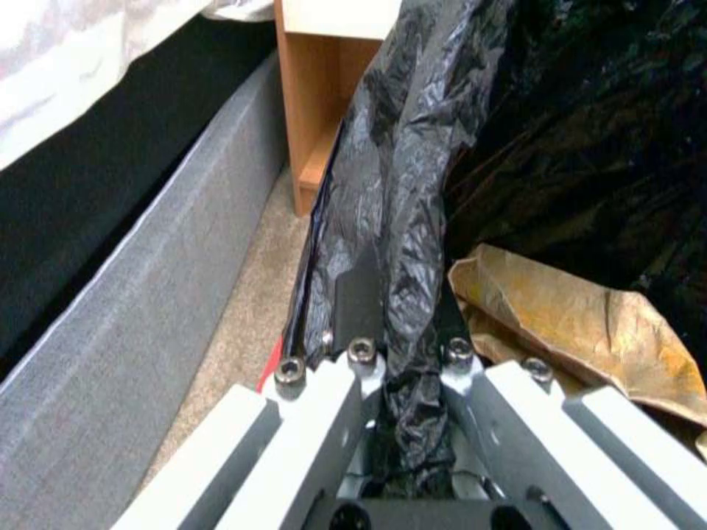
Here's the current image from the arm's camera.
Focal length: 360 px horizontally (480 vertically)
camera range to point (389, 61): 137 millimeters
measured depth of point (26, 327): 321 millimeters
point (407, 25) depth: 132 millimeters
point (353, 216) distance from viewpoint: 128 millimeters
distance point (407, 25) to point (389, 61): 11 millimeters
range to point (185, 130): 512 millimeters
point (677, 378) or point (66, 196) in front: Point (677, 378)
